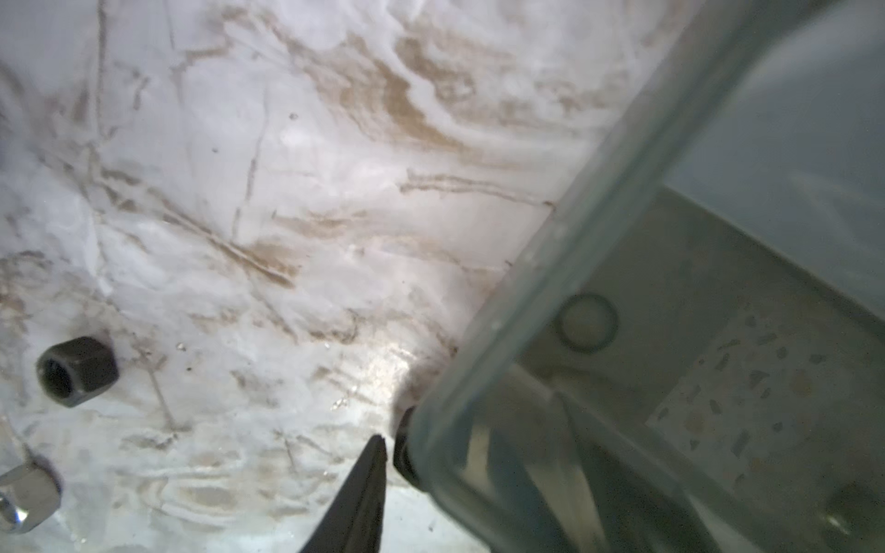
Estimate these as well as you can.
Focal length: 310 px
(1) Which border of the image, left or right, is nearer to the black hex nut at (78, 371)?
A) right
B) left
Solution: B) left
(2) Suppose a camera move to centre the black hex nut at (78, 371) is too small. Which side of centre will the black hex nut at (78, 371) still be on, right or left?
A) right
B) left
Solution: B) left
